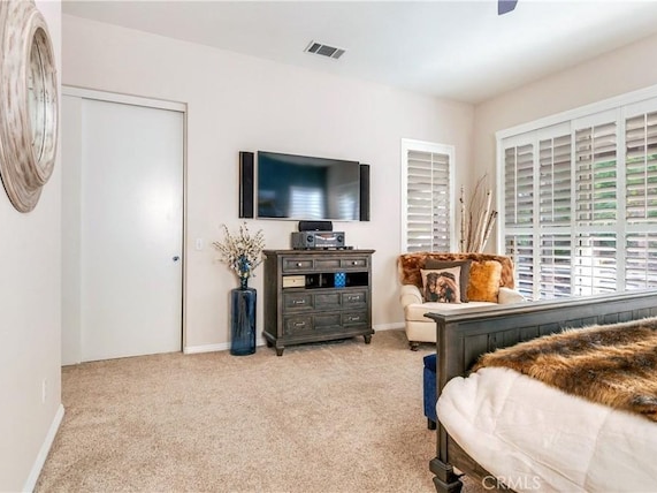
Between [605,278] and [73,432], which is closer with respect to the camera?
[73,432]

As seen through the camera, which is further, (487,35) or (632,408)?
(487,35)

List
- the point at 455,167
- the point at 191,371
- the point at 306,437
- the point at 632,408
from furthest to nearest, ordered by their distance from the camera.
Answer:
the point at 455,167
the point at 191,371
the point at 306,437
the point at 632,408

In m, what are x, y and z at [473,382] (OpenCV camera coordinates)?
(0.55, 0.52, 1.49)

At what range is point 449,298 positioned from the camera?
3.99m

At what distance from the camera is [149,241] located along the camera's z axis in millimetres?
3754

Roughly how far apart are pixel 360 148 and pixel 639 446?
3992mm

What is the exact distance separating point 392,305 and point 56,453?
3.49 meters

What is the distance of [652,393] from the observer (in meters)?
1.10

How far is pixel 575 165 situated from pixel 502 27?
1.65 meters

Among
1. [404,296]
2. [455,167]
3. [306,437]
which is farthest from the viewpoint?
[455,167]

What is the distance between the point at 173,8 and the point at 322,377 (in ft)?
10.4

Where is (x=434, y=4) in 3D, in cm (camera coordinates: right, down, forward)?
(83, -189, 308)

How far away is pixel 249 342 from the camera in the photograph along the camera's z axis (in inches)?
146

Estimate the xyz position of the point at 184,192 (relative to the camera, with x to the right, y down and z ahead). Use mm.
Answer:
(-1366, -509, 3823)

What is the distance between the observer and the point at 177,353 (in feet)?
12.5

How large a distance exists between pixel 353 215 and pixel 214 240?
1535mm

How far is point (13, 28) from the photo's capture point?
144 centimetres

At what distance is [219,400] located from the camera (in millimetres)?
2676

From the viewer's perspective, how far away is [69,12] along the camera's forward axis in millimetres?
3301

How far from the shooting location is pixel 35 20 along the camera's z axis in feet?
5.48

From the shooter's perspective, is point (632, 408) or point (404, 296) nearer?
point (632, 408)

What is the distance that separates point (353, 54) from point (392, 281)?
2.53 meters
